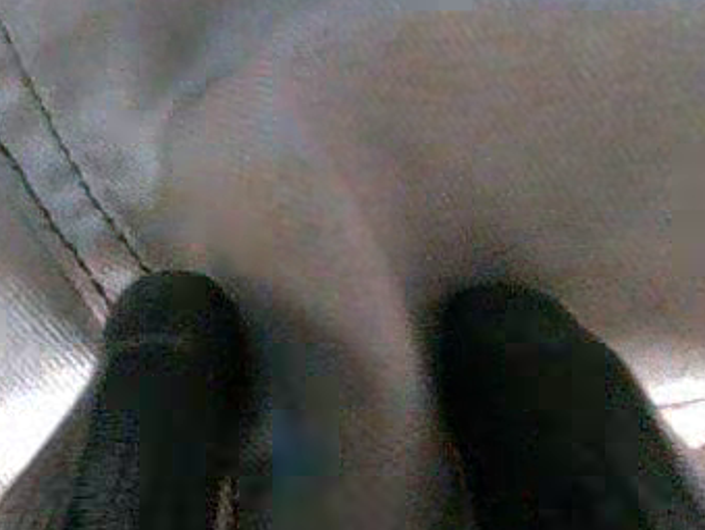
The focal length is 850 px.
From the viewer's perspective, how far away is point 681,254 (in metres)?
0.098

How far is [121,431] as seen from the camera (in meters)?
0.065

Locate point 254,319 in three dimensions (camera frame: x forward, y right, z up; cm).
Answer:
(8.4, -1.0, -0.5)

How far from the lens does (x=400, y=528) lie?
80 mm

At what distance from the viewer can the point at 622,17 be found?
0.084m

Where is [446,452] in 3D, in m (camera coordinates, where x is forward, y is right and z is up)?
(0.084, 0.009, -0.018)

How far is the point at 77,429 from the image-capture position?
0.222 ft

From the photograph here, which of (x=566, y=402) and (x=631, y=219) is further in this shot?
(x=631, y=219)

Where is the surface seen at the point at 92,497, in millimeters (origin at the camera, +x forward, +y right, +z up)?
(60, -19, -17)

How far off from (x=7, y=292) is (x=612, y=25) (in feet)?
0.235

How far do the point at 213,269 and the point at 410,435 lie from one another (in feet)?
0.086

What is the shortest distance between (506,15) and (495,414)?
0.126 feet

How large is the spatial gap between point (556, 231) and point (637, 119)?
0.014 m

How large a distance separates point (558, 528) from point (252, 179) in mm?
42

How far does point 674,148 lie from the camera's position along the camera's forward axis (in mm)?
91

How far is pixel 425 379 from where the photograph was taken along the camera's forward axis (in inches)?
3.31

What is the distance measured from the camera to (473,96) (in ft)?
0.280

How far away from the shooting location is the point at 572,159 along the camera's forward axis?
90 mm

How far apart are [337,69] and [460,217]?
2.0 centimetres
